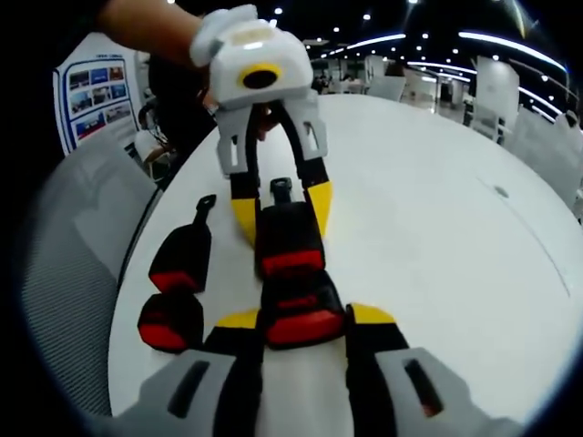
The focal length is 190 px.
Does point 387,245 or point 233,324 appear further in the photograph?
point 387,245

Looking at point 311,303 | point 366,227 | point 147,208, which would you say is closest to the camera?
point 311,303

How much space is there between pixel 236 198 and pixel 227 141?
1.96 inches

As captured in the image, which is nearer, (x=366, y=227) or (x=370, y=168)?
(x=366, y=227)

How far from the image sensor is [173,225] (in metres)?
0.220

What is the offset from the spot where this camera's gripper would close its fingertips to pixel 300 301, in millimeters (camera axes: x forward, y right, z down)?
(-21, -3, -17)

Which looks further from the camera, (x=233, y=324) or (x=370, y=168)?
(x=370, y=168)

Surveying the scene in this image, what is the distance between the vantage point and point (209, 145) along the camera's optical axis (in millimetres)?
494

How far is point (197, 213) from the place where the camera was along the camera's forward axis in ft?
0.728

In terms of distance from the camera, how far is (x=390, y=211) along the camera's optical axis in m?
0.195

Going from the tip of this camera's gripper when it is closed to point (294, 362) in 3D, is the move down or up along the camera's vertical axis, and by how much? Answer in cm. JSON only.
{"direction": "down", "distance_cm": 2.7}

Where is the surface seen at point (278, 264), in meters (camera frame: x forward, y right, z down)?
(0.129, -0.014, 0.028)

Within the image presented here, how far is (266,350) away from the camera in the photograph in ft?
0.348

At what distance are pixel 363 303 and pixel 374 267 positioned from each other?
3.5 cm

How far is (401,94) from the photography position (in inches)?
38.48

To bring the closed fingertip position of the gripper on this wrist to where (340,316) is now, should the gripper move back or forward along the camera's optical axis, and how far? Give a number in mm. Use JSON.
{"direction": "back", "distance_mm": 27}

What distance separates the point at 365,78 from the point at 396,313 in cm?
626.1

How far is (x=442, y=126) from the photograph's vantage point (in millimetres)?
531

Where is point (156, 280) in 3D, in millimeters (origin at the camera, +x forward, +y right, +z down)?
(122, -118, 48)

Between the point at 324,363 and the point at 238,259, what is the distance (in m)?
0.116

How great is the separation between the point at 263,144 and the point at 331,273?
0.358 metres

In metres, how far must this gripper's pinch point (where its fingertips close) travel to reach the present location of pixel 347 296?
0.033

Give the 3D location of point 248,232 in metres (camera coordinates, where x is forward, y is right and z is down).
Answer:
(0.163, -0.044, 0.008)

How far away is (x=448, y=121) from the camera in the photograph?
631 millimetres

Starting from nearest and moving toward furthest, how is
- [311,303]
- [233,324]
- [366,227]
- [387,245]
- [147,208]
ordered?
1. [233,324]
2. [311,303]
3. [387,245]
4. [366,227]
5. [147,208]

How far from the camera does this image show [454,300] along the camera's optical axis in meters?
0.108
